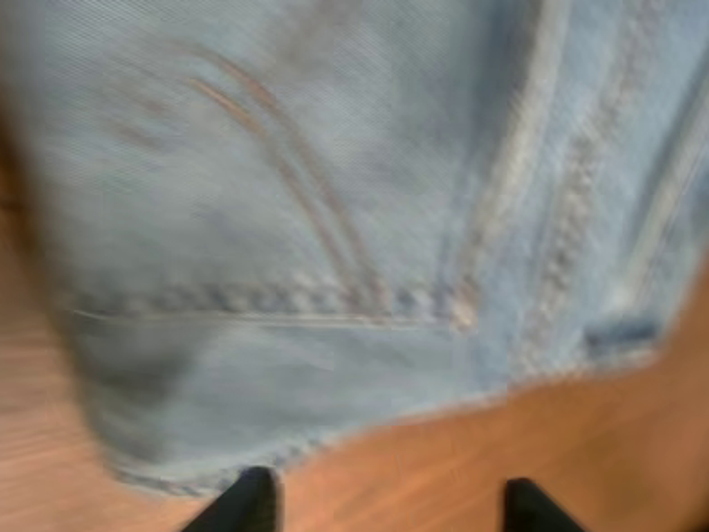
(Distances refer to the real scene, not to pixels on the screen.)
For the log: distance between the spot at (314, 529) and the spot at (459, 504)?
about 94 millimetres

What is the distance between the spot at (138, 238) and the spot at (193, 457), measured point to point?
about 70 millimetres

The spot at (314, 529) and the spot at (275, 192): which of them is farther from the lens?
the spot at (314, 529)

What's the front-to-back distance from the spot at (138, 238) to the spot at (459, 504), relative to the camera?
about 166 millimetres

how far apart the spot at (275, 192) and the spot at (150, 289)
about 43 millimetres

